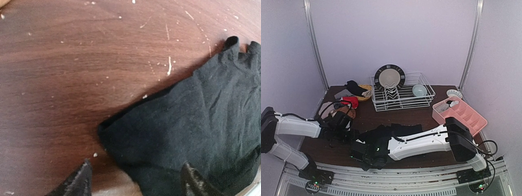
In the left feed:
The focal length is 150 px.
**Question:** Does reaching the black cloth seen at [202, 124] mean moving the hand left or right? Tell me briefly.
**Answer:** Pretty sure it's right.

**Question:** How far is it, along the gripper's heading, from the fingertips to the black cloth seen at [202, 124]? Tell me briefly.
**Answer:** The black cloth seen at [202, 124] is 4.9 centimetres ahead.

